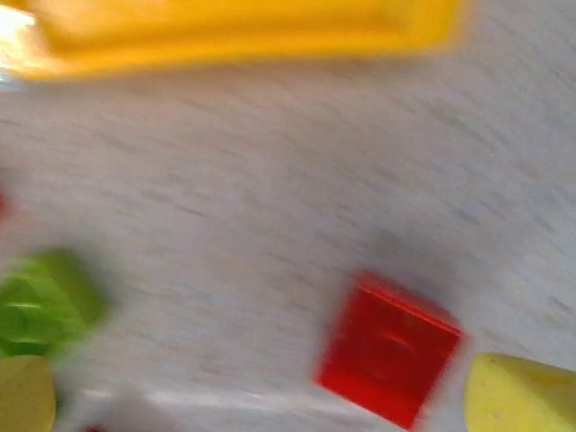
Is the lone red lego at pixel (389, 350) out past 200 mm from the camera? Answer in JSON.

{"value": false}

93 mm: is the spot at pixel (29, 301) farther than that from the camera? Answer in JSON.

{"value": true}

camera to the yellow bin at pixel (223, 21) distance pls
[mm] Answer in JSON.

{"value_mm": 121}

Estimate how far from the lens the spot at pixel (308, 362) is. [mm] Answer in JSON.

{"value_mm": 169}

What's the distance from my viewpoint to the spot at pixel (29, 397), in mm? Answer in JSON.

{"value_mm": 83}

